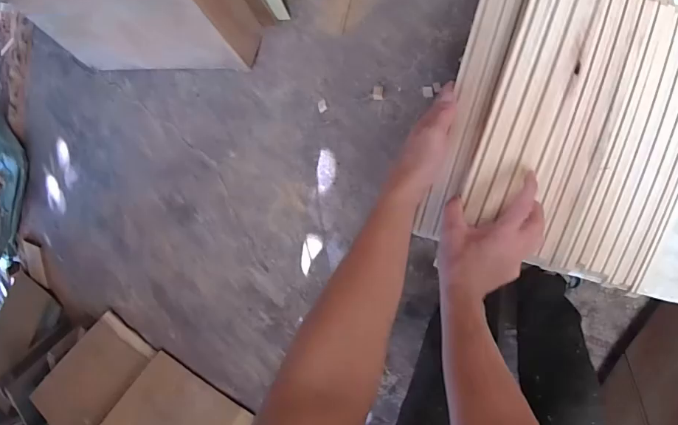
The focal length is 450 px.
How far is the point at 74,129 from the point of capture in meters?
1.53

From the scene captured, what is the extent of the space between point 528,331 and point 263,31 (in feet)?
3.06

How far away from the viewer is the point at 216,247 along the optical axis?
1401 mm

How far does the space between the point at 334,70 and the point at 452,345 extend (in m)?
0.79

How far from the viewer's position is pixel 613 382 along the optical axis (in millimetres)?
958

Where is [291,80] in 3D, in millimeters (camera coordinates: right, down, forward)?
(-129, -325, 1110)

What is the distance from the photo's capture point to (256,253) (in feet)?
4.39

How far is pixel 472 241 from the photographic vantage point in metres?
0.47

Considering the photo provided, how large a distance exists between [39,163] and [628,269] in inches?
84.76

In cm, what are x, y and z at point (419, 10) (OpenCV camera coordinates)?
(16.8, -45.8, 94.7)

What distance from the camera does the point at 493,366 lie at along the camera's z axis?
1.307 feet

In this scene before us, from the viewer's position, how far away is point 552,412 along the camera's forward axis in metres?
0.60

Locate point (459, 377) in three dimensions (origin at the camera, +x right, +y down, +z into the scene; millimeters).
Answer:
(109, 161, 407)

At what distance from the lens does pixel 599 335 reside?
1.06m

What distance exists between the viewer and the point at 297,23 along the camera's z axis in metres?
1.05
